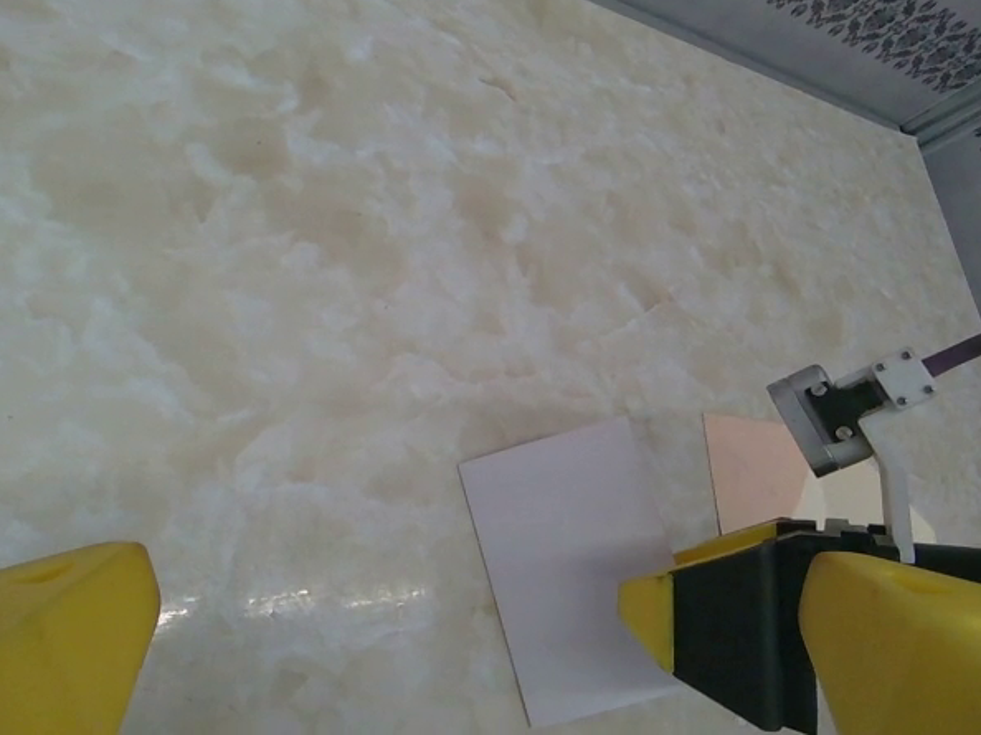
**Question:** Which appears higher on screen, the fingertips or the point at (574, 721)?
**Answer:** The fingertips are higher in the photo.

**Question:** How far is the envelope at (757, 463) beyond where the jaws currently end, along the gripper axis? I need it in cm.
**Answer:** The envelope at (757, 463): 28.5 centimetres.

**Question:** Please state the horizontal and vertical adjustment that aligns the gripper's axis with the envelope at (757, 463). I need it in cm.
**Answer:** It's 18.6 centimetres to the right and 18.9 centimetres down.

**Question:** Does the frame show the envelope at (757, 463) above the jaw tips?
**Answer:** Yes.

